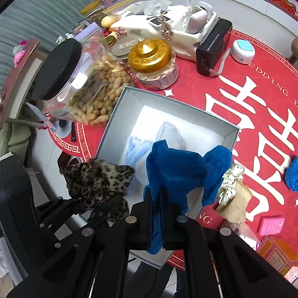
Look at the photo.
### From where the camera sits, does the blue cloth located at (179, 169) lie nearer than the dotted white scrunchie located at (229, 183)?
yep

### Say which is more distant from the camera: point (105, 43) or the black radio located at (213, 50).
point (105, 43)

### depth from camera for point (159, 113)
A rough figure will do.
31 centimeters

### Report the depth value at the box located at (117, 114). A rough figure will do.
25 centimeters

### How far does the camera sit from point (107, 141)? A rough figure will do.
26 centimeters

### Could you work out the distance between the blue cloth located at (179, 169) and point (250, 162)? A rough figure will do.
23 centimeters

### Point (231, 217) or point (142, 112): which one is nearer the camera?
point (231, 217)

